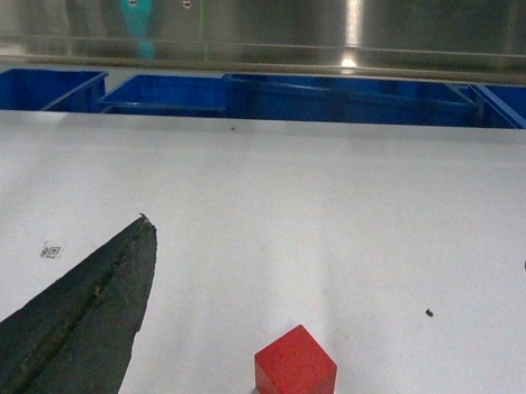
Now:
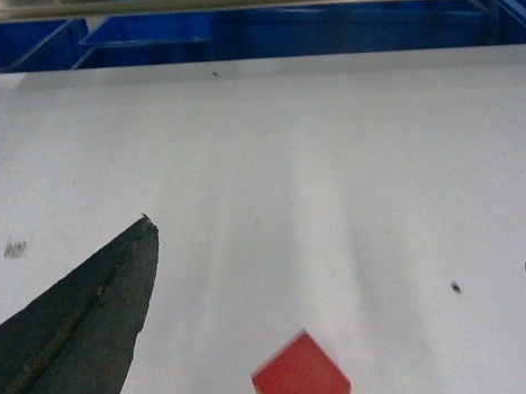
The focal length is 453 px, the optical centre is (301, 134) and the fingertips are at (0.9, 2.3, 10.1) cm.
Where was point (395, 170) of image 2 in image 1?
[383, 217]
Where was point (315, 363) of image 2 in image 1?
[308, 344]
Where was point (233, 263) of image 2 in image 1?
[240, 277]
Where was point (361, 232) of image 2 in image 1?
[350, 263]
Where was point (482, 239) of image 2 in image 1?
[455, 278]
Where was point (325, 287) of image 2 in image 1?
[316, 303]
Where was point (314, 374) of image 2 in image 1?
[309, 357]
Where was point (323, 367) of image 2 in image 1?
[314, 348]
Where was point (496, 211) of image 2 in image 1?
[469, 257]
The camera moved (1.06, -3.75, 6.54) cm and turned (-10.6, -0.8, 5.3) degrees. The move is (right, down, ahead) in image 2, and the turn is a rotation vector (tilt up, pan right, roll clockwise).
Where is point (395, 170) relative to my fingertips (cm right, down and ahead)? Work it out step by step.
Match in image 1: (383, 217)
Lens distortion: small
Without the rotation = (383, 217) rotated by (10.6, 0.8, -5.3) degrees = (392, 124)
Shift in y = 124 - 170 = -46 px
Pixels from centre = 124 - 134 = -10 px
Depth = (focal length * move down - pixels from centre * move ahead) / shift = (453 * (-3.75) - (-10) * 6.54) / (-46) = (-1698.75 - (-65.4)) / (-46) = -1633.35 / (-46) = 35.5 cm
Right of the camera = (x - centre x) * depth / focal length = (395 - 301) * 35.5 / 453 = 7.4 cm
Down from the camera = (y - centre y) * depth / focal length = (170 - 134) * 35.5 / 453 = 2.8 cm
From the fingertips = (right, down, depth) - fingertips = (7.4, 2.8, 35.5) - (0.9, 2.3, 10.1) = (6.5, 0.5, 25.4) cm
Is that point where the fingertips would close? no
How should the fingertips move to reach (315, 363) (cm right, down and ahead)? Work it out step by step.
Match in image 1: (308, 344)
Lens distortion: small
Without the rotation = (308, 344) rotated by (10.6, 0.8, -5.3) degrees = (328, 248)
Shift in y = 248 - 363 = -115 px
Pixels from centre = 248 - 134 = 114 px
Depth = (focal length * move down - pixels from centre * move ahead) / shift = (453 * (-3.75) - 114 * 6.54) / (-115) = (-1698.75 - 745.56) / (-115) = -2444.31 / (-115) = 21.3 cm
Right of the camera = (x - centre x) * depth / focal length = (315 - 301) * 21.3 / 453 = 0.7 cm
Down from the camera = (y - centre y) * depth / focal length = (363 - 134) * 21.3 / 453 = 10.8 cm
From the fingertips = (right, down, depth) - fingertips = (0.7, 10.8, 21.3) - (0.9, 2.3, 10.1) = (-0.2, 8.5, 11.2) cm
Is that point where the fingertips would close? no
